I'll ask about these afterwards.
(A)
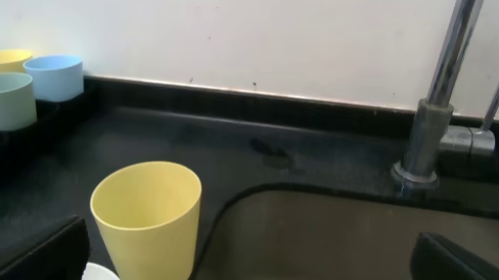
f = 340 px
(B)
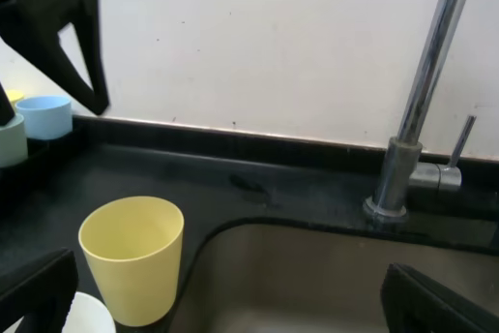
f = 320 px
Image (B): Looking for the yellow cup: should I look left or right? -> left
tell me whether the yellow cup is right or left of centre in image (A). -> left
